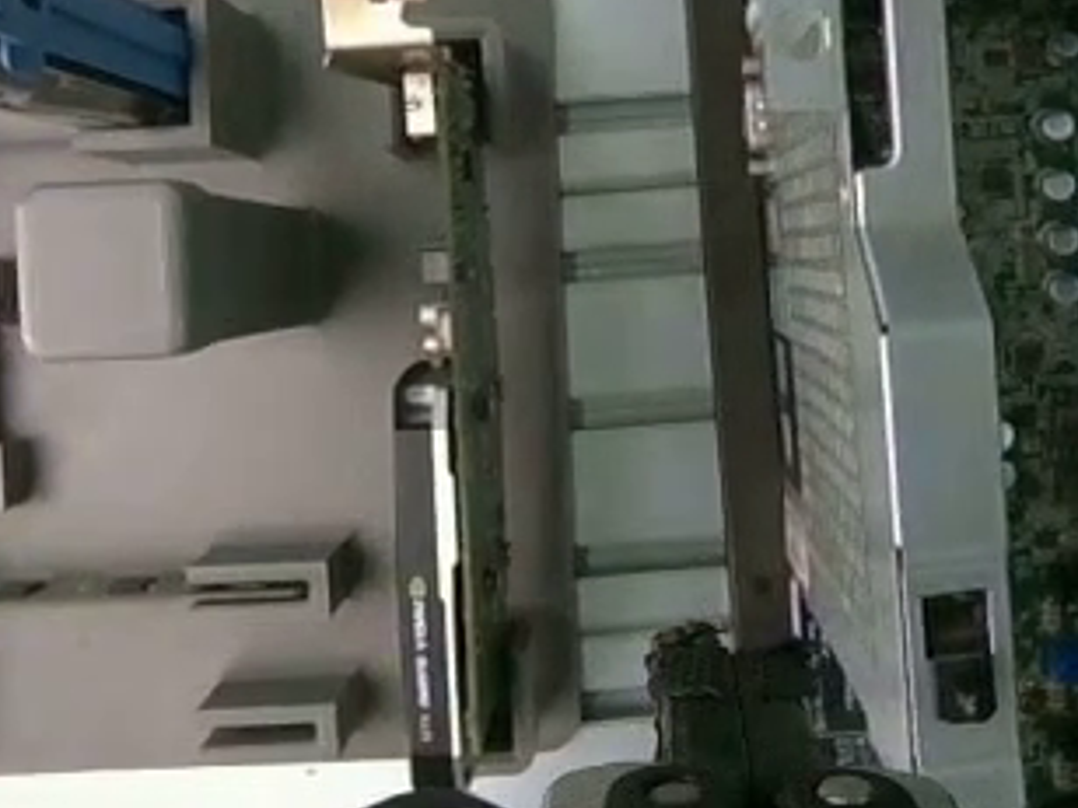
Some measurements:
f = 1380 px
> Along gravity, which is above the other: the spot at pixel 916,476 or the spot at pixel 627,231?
the spot at pixel 916,476
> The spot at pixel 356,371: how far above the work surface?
0.0cm
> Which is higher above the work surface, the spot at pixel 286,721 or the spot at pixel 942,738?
the spot at pixel 942,738
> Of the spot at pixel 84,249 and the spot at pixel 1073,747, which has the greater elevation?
the spot at pixel 84,249
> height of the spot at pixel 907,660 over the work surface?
16.5cm
